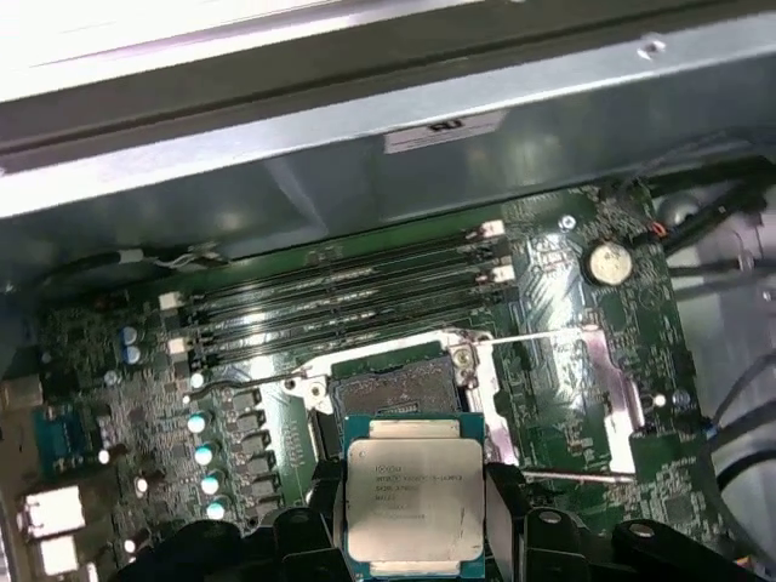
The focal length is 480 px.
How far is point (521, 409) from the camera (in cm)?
23.0
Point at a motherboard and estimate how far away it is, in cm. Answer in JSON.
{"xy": [203, 387], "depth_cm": 22.8}
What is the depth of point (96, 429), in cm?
22.8
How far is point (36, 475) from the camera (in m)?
0.210
